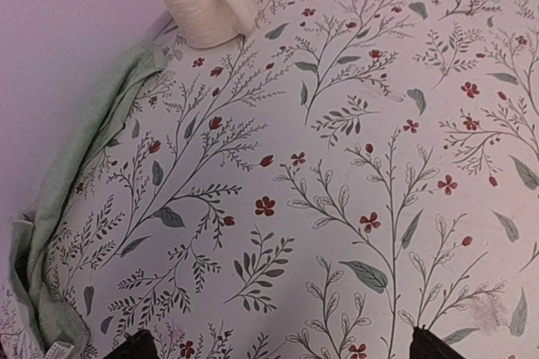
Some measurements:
If the photo were mistakenly rotated 180 degrees and then flipped left-to-right, which side of centre would the sage-green towel at x=62, y=192 be on, right or left?
Answer:
left
As the wrist camera sees it, which direction, right or left, brings the gripper toward contact with the ribbed cream mug?
Answer:
left
Does dragging the sage-green towel at x=62, y=192 leftward take it away from the middle of the image?
Answer:
yes
